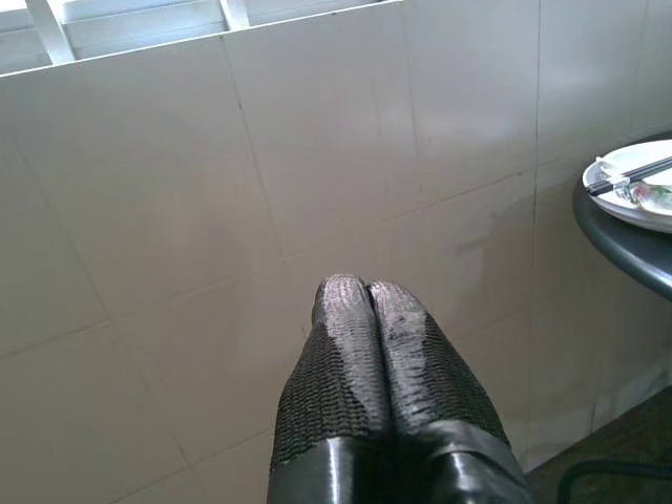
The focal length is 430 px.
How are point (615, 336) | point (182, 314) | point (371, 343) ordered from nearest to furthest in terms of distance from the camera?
1. point (371, 343)
2. point (182, 314)
3. point (615, 336)

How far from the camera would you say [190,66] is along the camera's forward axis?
0.368 meters

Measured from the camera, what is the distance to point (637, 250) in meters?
0.389

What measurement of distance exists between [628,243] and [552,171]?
21.8 cm

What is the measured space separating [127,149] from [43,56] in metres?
0.121

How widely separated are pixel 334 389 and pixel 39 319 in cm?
43.2

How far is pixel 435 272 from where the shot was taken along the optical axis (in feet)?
1.855

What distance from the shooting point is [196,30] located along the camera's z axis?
16.82 inches

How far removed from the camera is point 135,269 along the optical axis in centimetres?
40.8

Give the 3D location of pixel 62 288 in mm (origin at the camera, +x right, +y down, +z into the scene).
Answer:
(-254, 31, 389)

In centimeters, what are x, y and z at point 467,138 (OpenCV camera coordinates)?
(15.5, -14.0, 51.3)

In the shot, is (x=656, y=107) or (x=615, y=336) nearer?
(x=656, y=107)

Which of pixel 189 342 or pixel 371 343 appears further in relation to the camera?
pixel 189 342

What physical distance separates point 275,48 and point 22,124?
218 millimetres

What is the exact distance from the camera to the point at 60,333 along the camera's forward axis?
1.318 ft

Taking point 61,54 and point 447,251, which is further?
point 447,251

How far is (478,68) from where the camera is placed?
1.594 feet

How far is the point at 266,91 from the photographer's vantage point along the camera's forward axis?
401 mm

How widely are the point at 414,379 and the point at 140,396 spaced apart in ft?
1.557

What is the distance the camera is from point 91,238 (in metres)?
0.384

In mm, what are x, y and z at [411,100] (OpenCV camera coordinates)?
(78, -168, 464)

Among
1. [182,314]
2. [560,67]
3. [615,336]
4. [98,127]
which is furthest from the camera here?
[615,336]

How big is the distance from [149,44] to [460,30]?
0.323 metres
